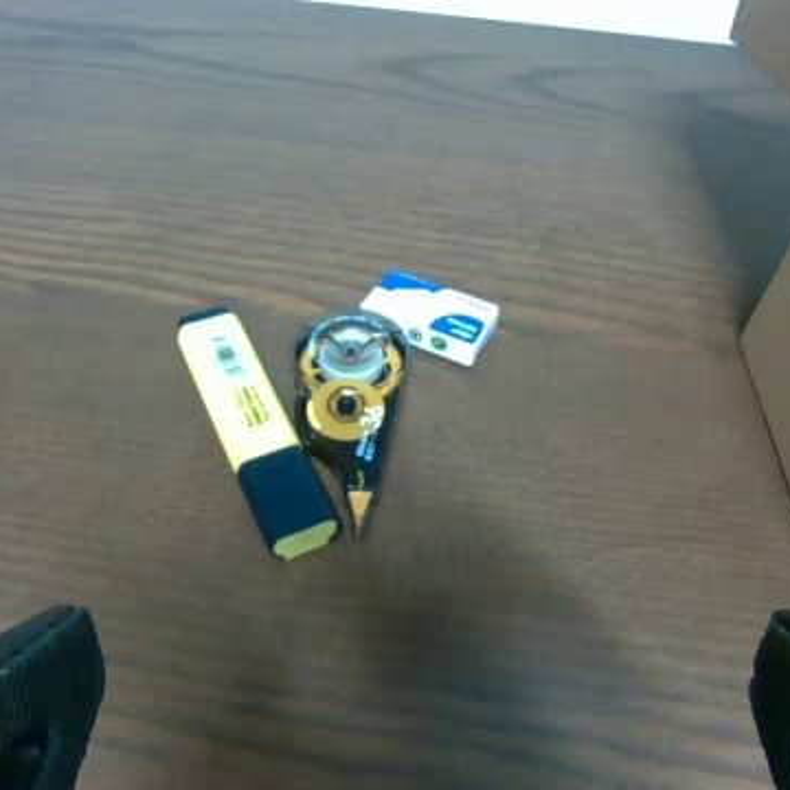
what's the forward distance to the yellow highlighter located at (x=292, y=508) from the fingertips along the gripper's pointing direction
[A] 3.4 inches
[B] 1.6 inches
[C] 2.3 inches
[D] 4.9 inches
D
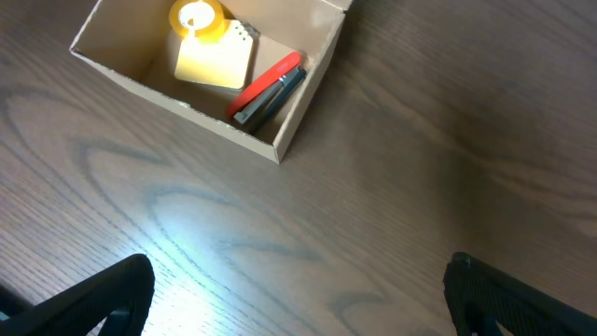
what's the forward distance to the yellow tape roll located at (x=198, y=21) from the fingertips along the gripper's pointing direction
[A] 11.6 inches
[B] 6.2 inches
A
